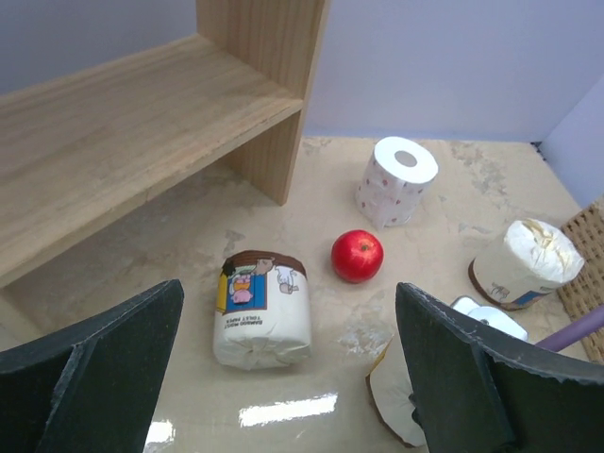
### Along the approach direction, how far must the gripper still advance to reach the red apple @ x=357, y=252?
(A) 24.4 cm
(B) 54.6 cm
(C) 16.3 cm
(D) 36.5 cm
A

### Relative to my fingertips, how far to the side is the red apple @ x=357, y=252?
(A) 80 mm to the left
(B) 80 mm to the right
B

